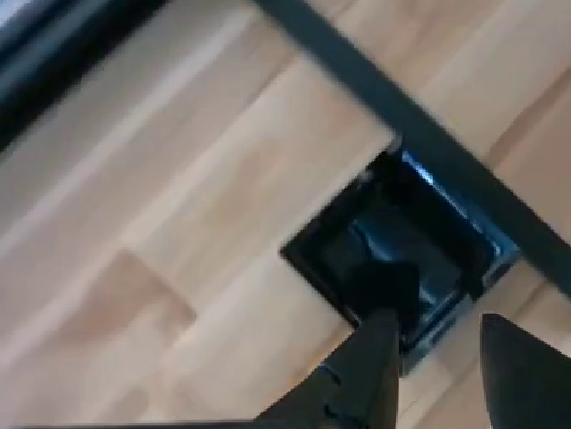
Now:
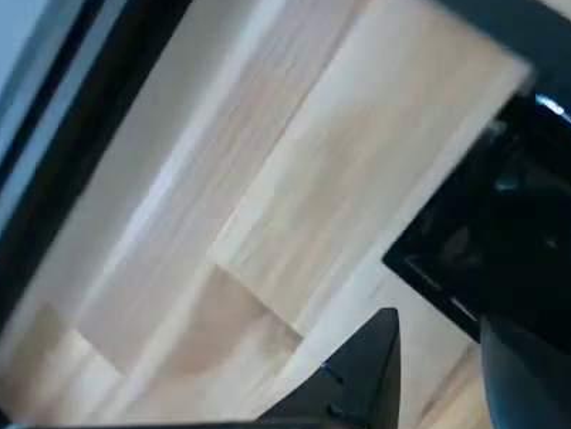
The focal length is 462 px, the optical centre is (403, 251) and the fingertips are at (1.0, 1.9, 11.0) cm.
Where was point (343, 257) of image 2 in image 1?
[243, 252]
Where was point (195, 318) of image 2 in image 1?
[91, 294]
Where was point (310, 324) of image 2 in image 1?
[206, 304]
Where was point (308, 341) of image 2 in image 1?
[202, 319]
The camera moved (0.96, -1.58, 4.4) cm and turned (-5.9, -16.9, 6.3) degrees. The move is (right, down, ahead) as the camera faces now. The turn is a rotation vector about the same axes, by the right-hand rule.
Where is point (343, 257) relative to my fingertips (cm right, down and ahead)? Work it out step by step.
In image 1: (243, 252)
Lens distortion: small
Without the rotation = (243, 252) rotated by (5.9, 16.9, -6.3) degrees = (383, 215)
Parallax in y = 215 - 257 = -42 px
Pixels from centre = 215 - 251 = -36 px
Depth = (focal length · move down - pixels from centre · move ahead) / parallax = (462 · (-1.58) - (-36) · 4.4) / (-42) = (-729.96 - (-158.4)) / (-42) = -571.56 / (-42) = 13.6 cm
Right of the camera = (x - centre x) · depth / focal length = (343 - 403) · 13.6 / 462 = -1.8 cm
Down from the camera = (y - centre y) · depth / focal length = (257 - 251) · 13.6 / 462 = 0.2 cm
Offset = (right, down, depth) - fingertips = (-1.8, 0.2, 13.6) - (1.0, 1.9, 11.0) = (-2.8, -1.7, 2.6) cm
Between the fingers? no
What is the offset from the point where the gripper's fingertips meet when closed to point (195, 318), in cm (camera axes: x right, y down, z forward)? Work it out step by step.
In image 1: (91, 294)
Lens distortion: small
Without the rotation = (91, 294) rotated by (5.9, 16.9, -6.3) degrees = (265, 266)
Parallax in x = 265 - 195 = 70 px
Pixels from centre = 265 - 403 = -138 px
Depth = (focal length · move right - pixels from centre · move ahead) / parallax = (462 · 0.96 - (-138) · 4.4) / 70 = (443.52 - (-607.2)) / 70 = 1050.72 / 70 = 15.0 cm
Right of the camera = (x - centre x) · depth / focal length = (195 - 403) · 15.0 / 462 = -6.8 cm
Down from the camera = (y - centre y) · depth / focal length = (318 - 251) · 15.0 / 462 = 2.2 cm
Offset = (right, down, depth) - fingertips = (-6.8, 2.2, 15.0) - (1.0, 1.9, 11.0) = (-7.8, 0.3, 4.0) cm
Between the fingers? no
